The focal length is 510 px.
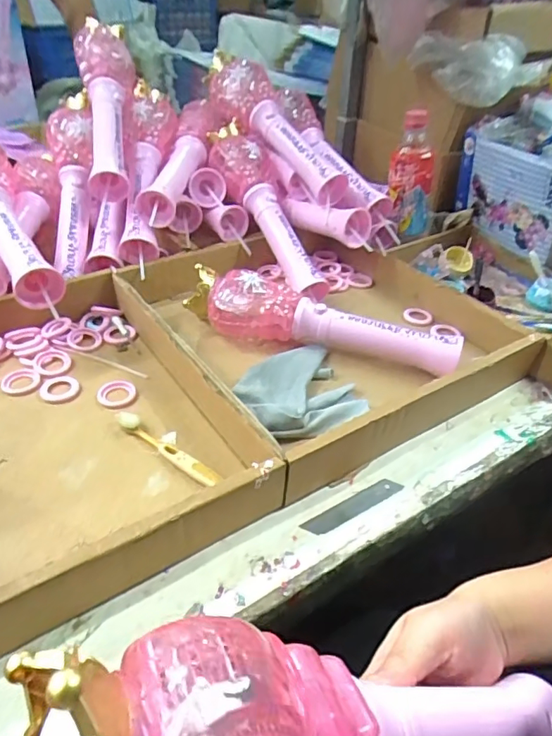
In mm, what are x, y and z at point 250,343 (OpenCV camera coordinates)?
(-30, -29, 607)

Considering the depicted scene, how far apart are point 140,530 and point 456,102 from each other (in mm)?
708

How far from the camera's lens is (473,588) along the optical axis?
35.0 cm

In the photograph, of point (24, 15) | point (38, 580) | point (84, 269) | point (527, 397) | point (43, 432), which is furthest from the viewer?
point (24, 15)

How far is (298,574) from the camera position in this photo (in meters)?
0.386

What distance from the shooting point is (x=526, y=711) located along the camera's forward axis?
0.954ft

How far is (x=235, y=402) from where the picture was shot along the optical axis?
0.453 metres

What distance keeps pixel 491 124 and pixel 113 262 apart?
0.588 meters

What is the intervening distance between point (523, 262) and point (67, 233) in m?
0.637

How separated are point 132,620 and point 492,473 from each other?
0.341 m

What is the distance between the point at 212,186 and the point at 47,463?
1.454ft

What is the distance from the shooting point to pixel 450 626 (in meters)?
0.300

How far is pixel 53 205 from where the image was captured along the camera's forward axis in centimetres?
70.3

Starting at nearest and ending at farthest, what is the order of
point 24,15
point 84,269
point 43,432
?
point 43,432
point 84,269
point 24,15

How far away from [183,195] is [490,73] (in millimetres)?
427

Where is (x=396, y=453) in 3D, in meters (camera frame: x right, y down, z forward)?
(0.114, 0.081, 0.487)

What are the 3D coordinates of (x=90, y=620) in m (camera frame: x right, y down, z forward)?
(-0.128, 0.175, 0.353)

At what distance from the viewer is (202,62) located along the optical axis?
1.217 meters

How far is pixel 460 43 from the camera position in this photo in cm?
71.8

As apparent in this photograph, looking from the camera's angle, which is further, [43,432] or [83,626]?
[43,432]

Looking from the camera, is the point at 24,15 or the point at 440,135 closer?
the point at 440,135

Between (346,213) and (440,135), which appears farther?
(440,135)

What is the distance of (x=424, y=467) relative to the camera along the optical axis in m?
0.478
